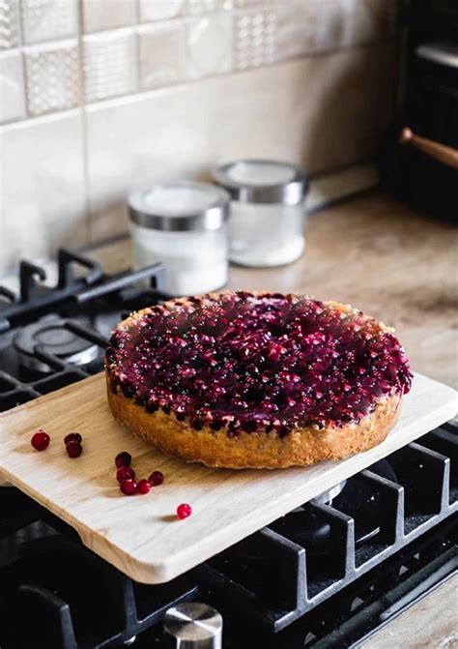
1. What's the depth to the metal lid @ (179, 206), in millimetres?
1832 millimetres
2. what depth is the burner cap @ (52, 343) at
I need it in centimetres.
166.6 centimetres
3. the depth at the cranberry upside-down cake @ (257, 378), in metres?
1.423 metres
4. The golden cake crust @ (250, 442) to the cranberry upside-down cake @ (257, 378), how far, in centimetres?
7.1 centimetres
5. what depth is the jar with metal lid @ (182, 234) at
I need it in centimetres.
179.1 centimetres
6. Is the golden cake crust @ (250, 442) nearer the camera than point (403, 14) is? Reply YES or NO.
YES
